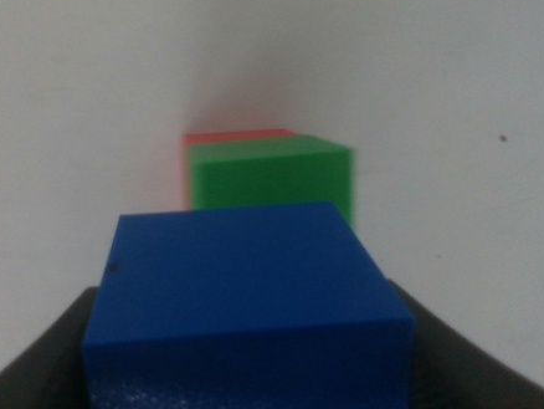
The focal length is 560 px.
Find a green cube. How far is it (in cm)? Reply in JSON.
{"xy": [281, 170], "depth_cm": 17.7}
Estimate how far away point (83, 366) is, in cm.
9.5
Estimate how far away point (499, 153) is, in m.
0.28
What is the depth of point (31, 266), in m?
0.26
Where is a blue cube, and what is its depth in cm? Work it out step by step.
Location: (252, 317)
Edge pixels: (95, 305), (404, 305)
Span in the image = 404 - 95 = 309 px
Physical span ≈ 5.7 cm
Distance from the camera = focal length × physical span / span in the image = 560 × 5.7 / 309 = 10.3 cm
